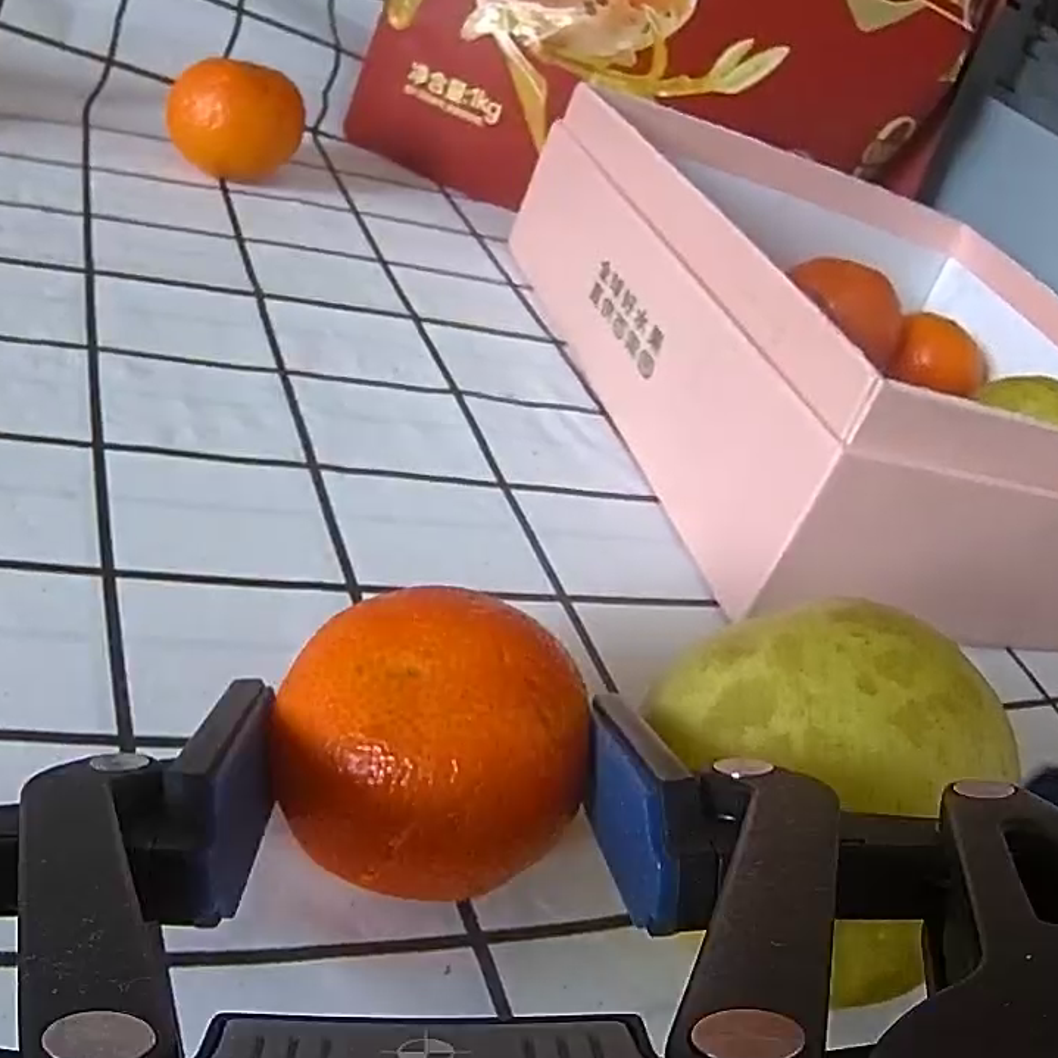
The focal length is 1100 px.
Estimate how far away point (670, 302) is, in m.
0.28
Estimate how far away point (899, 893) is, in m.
0.09
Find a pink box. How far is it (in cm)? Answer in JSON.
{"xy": [805, 474], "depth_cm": 22.3}
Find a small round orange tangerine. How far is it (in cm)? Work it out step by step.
Location: (234, 116)
Edges: (165, 107), (302, 133)
Span in the image = √((302 - 165)² + (133 - 107)²) = 139 px
Real span ≈ 4.7 cm
Distance = focal length × real span / span in the image = 1100 × 4.7 / 139 = 37.2 cm
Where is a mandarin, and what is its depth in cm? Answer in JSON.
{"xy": [430, 720], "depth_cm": 13.1}
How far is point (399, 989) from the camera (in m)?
0.14
